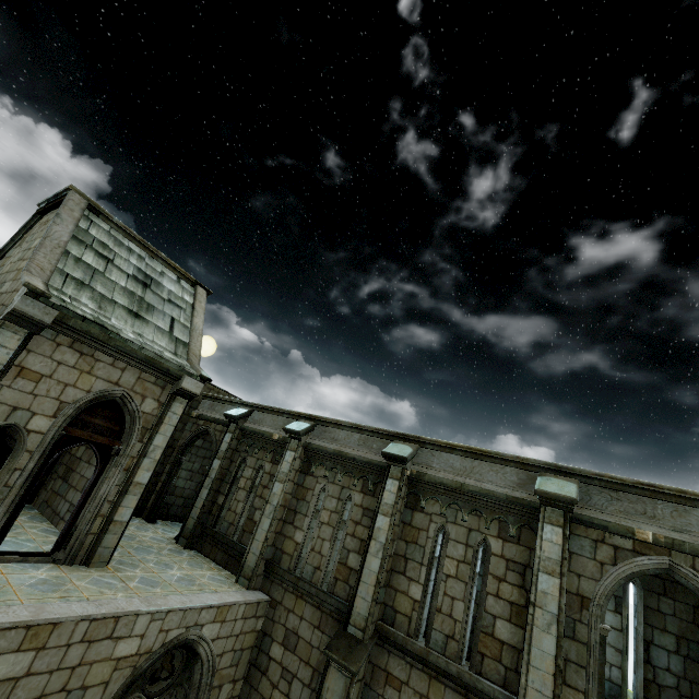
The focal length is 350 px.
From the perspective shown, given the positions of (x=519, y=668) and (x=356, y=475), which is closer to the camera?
(x=519, y=668)

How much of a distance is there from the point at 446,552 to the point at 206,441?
11.5 meters

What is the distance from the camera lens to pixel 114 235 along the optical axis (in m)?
9.97

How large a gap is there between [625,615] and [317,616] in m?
7.57

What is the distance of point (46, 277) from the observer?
7500 millimetres

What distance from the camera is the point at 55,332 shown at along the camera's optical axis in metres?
7.34

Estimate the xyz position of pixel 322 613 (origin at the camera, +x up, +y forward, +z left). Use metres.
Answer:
(-6.75, 8.95, 0.68)

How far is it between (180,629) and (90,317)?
277 inches

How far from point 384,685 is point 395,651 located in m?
0.66

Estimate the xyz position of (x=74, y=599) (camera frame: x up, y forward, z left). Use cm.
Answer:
(-464, 650, 511)

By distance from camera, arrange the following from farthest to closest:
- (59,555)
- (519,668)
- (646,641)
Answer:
1. (646,641)
2. (59,555)
3. (519,668)

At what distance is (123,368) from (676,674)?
1441 centimetres

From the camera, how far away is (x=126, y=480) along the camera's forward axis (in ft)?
28.3

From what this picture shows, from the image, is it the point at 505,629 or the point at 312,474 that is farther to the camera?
the point at 312,474

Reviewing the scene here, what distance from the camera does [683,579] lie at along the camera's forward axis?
20.4 feet

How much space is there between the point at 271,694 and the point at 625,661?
849 cm

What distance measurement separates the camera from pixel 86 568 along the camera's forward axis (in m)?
7.88

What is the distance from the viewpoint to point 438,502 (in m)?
8.91

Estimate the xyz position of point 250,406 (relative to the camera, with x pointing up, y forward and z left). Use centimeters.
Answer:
(-224, 1364, 386)

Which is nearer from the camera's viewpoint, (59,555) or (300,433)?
(59,555)

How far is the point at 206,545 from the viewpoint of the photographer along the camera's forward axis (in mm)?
11672

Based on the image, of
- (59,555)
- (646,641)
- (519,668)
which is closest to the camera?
(519,668)

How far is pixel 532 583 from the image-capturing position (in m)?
6.97
